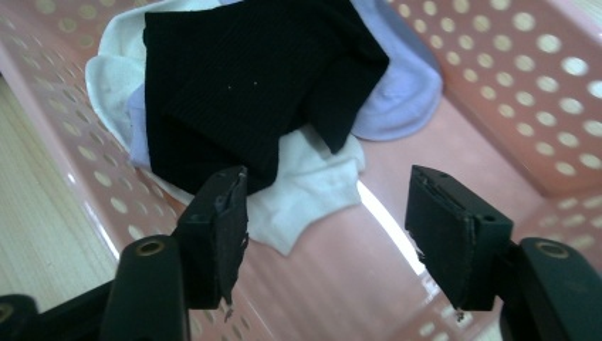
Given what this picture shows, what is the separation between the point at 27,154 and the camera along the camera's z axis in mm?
217

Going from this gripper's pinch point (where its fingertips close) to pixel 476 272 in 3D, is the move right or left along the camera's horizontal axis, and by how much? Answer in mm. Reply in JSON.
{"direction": "right", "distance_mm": 32}

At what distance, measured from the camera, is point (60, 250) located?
20.1 cm

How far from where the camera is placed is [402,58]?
20.6 cm

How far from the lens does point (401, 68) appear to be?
20.5 centimetres

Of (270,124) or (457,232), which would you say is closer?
(457,232)

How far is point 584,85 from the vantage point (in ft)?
0.456

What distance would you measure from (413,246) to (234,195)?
137 mm

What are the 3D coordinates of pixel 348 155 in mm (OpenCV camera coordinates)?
(31, -9, 197)

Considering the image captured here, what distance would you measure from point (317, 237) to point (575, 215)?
5.41 inches

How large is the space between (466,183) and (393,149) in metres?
0.050

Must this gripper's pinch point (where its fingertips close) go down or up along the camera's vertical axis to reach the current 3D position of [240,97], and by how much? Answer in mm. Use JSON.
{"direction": "up", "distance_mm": 49}

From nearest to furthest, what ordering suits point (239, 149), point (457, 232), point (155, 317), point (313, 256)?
point (155, 317) → point (457, 232) → point (239, 149) → point (313, 256)

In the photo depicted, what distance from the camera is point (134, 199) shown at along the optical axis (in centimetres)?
15.1

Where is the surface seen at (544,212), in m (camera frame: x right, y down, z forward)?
(0.147, 0.025, 0.184)

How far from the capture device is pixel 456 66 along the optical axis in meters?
0.191

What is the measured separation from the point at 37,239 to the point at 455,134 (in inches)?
11.19

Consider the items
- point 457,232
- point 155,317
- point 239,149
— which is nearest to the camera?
point 155,317

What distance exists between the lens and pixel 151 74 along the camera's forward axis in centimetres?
18.8

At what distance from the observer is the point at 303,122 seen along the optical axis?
0.649 ft

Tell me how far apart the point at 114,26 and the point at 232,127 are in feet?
0.385

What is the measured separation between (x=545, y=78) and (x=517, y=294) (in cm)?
13.5

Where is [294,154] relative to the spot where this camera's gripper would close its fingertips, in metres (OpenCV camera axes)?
(-0.013, -0.017, 0.087)

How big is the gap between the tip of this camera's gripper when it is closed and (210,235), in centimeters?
5.3

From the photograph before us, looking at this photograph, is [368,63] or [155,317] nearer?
[155,317]

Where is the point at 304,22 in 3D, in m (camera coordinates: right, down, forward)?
(0.003, -0.092, 0.191)

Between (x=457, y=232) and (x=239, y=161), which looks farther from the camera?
(x=239, y=161)
